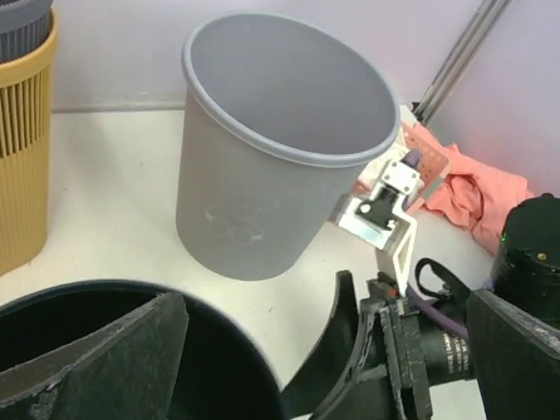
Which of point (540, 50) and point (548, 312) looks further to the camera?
point (540, 50)

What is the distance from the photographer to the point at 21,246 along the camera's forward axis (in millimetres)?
577

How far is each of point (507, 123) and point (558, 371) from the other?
0.96m

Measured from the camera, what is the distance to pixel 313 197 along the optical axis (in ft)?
1.73

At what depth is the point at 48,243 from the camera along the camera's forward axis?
0.63 meters

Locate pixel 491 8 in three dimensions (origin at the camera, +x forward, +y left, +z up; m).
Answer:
(0.919, -0.406, 0.389)

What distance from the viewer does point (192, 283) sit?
2.139ft

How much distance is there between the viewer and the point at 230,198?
1.793 feet

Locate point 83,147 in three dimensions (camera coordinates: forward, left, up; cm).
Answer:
(74.2, 28.1, 8.9)

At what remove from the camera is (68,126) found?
29.92 inches

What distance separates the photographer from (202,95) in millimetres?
473

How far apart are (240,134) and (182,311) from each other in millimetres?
331

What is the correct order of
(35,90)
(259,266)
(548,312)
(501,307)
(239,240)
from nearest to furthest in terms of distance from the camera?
1. (501,307)
2. (548,312)
3. (35,90)
4. (239,240)
5. (259,266)

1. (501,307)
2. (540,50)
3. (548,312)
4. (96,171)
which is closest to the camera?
(501,307)

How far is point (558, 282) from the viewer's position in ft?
0.80

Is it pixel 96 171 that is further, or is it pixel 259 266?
pixel 96 171

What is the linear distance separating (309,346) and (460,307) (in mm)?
369

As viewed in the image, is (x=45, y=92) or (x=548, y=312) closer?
(x=548, y=312)

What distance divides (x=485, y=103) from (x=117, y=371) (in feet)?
3.33

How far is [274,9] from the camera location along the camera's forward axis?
0.78 m

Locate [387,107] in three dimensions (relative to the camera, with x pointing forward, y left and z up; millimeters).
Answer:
(576, -127, 121)

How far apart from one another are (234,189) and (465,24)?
694mm

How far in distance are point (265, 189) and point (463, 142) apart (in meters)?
0.68
